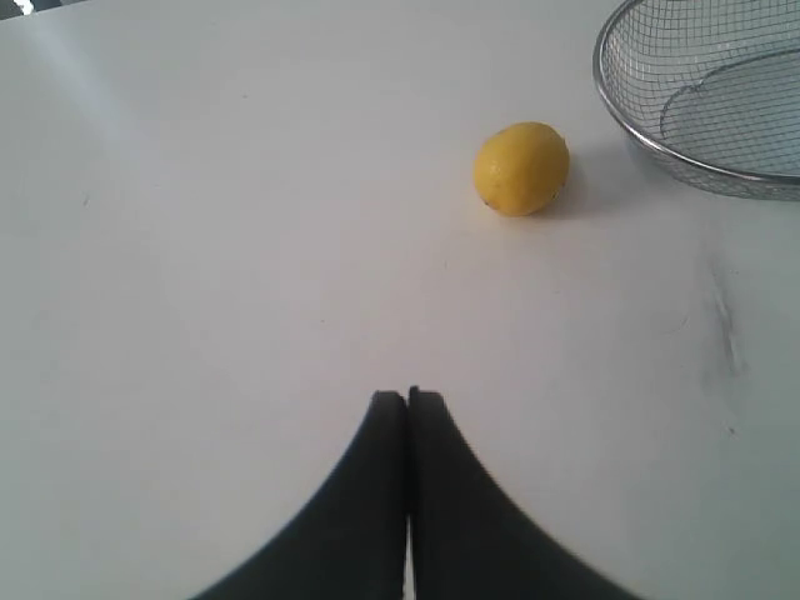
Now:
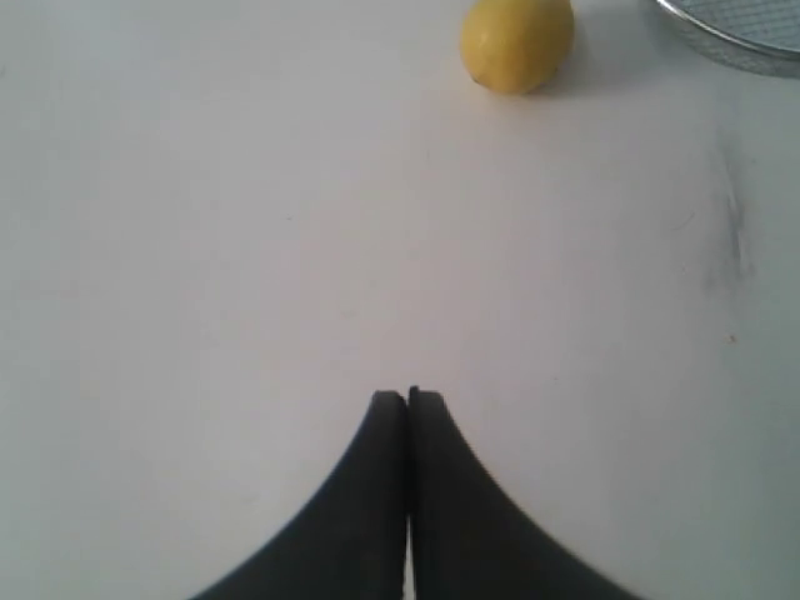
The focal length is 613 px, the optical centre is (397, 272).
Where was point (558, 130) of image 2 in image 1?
[560, 246]
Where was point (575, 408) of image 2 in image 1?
[585, 496]
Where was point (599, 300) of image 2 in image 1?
[604, 394]
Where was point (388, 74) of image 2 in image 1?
[411, 200]
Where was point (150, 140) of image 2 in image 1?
[204, 254]
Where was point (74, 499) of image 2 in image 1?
[104, 579]
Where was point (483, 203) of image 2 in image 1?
[494, 307]
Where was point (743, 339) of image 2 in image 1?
[741, 432]
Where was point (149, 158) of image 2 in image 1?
[202, 268]
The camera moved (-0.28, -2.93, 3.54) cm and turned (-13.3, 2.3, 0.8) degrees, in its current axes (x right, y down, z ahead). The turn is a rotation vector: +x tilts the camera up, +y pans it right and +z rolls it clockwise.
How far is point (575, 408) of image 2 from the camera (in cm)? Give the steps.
In image 1: (585, 496)
Lens distortion: small
With the camera's turn undone = (585, 496) rotated by (13.3, -2.3, -0.8) degrees = (551, 341)
Disparity in y = 341 − 408 = -67 px
Pixels from centre = 341 − 272 = 69 px
Depth = (focal length × move down − pixels from centre × move ahead) / disparity = (613 × (-2.93) − 69 × 3.54) / (-67) = (-1796.09 − 244.26) / (-67) = -2040.35 / (-67) = 30.5 cm
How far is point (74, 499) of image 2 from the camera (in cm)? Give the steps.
In image 1: (104, 579)
Lens distortion: small
With the camera's turn undone = (104, 579) rotated by (13.3, -2.3, -0.8) degrees = (102, 425)
Disparity in y = 425 − 499 = -74 px
Pixels from centre = 425 − 272 = 153 px
Depth = (focal length × move down − pixels from centre × move ahead) / disparity = (613 × (-2.93) − 153 × 3.54) / (-74) = (-1796.09 − 541.62) / (-74) = -2337.71 / (-74) = 31.6 cm
